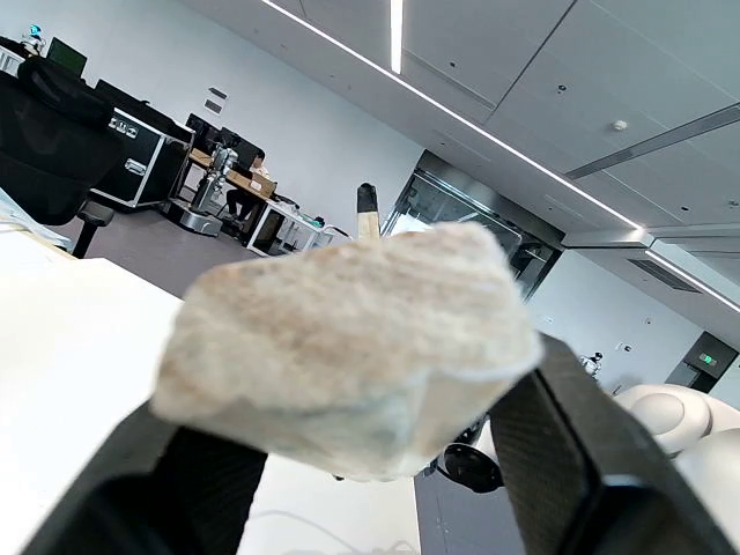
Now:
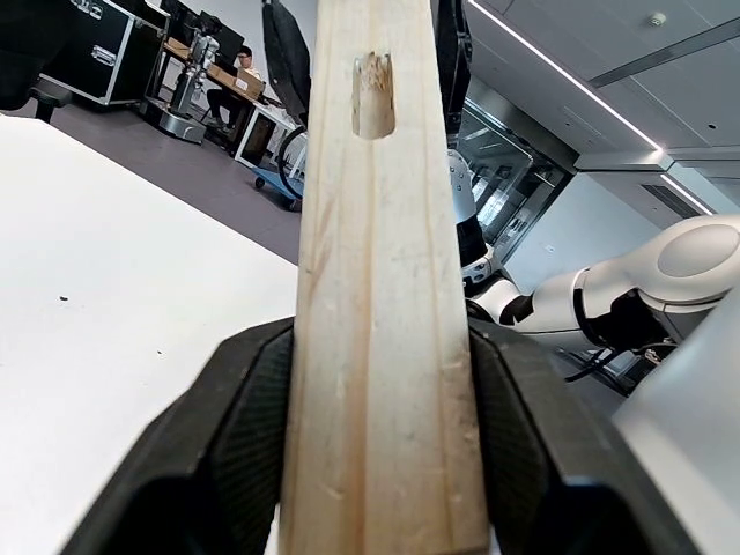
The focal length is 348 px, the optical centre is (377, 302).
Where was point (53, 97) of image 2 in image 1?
[99, 219]
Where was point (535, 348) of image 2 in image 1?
on the gripper
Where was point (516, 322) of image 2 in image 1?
hidden
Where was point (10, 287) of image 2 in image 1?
[98, 436]
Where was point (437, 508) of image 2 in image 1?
out of view
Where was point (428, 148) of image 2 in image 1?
moved
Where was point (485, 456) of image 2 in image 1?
on the gripper
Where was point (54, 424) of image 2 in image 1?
out of view
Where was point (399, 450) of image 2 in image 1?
out of view
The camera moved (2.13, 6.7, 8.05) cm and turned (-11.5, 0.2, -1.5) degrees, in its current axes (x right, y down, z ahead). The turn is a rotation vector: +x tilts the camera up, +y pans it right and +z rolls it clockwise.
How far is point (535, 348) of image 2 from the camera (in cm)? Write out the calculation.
Same point in image 1: it moves with the camera, so can't triangulate
Depth ~ 6.8 cm
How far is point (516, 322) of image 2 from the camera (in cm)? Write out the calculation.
Same point in image 1: hidden, so can't triangulate
Depth ~ 36.0 cm
